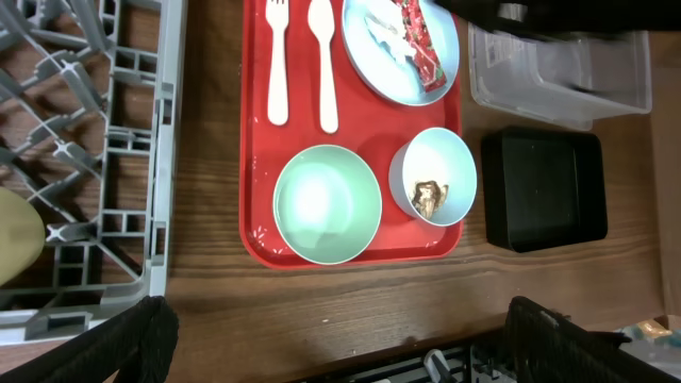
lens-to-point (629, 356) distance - 62 mm.
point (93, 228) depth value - 278 mm.
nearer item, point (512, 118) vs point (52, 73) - Point (52, 73).
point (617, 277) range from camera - 665 mm.
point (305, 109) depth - 385 mm.
